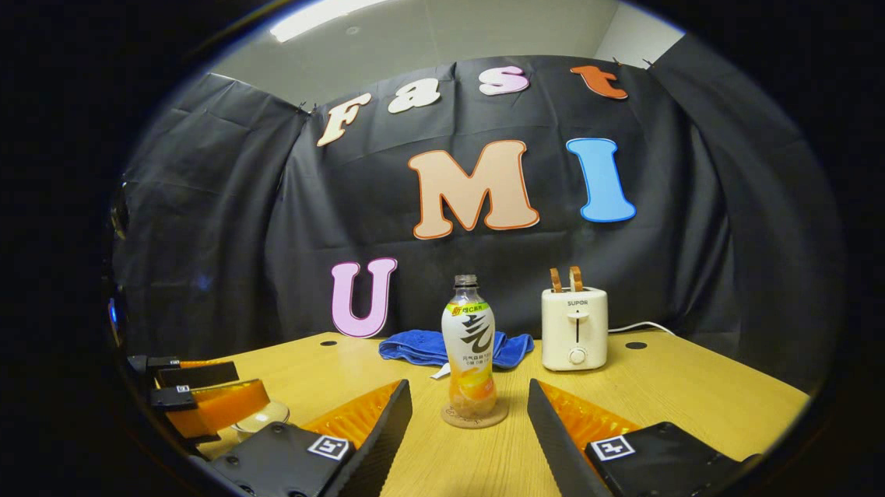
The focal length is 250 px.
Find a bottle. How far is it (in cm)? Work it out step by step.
Pixel: (465, 320)
Edges: (445, 346), (493, 345)
Size in pixels = sqrt((493 - 445)^2 + (346 - 345)^2) = 48 px
Actual size ≈ 5.7 cm
Distance = focal length * actual size / size in pixels = 250 * 5.7 / 48 = 29.7 cm
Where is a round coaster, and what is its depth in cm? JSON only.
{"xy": [486, 421], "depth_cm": 28.2}
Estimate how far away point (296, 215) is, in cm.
88.6
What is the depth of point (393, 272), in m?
0.826
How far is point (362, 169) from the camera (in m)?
0.826
